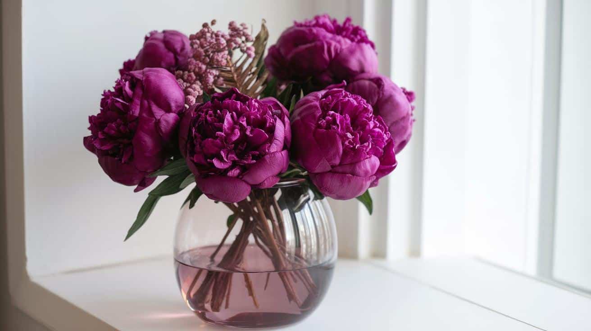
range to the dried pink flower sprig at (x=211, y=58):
91.0 centimeters
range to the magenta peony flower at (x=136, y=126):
82.9 centimeters
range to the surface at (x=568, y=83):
109.9 centimeters
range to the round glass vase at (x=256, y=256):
90.3 centimeters
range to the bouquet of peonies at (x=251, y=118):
79.6 centimeters
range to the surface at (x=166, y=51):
93.5 centimeters
